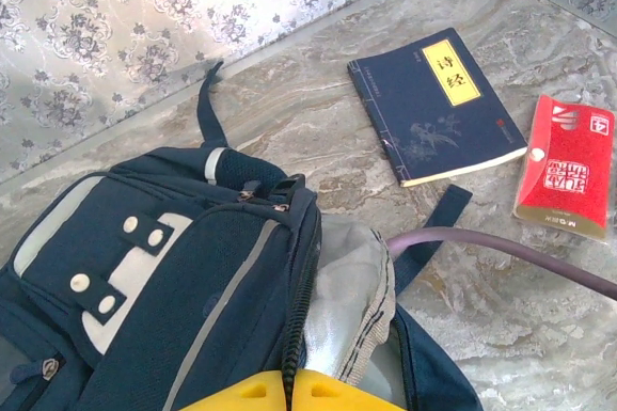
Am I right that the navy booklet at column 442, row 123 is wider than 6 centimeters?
yes

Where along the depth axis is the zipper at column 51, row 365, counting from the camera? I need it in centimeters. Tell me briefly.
About 31.4 centimeters.

